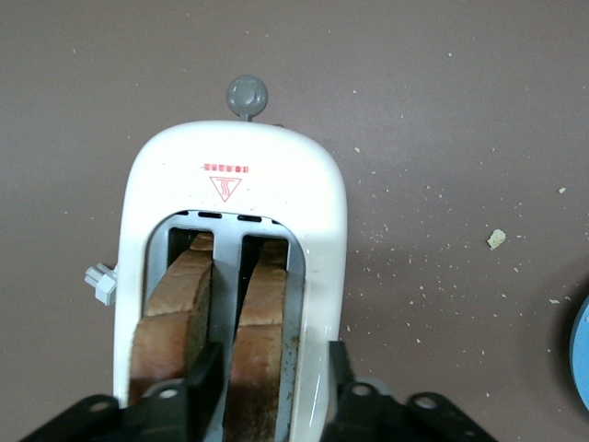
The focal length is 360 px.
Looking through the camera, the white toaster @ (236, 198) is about 0.188 m away.
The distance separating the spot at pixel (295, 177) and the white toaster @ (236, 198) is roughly 0.033 m.
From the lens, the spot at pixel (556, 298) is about 0.342 m away.
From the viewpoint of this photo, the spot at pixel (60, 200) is 0.362 m away.
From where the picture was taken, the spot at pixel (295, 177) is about 0.187 m away.
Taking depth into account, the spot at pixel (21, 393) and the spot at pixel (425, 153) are 0.493 m apart.
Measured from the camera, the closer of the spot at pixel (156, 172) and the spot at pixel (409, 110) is the spot at pixel (156, 172).
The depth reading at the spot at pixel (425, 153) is 0.337 m.
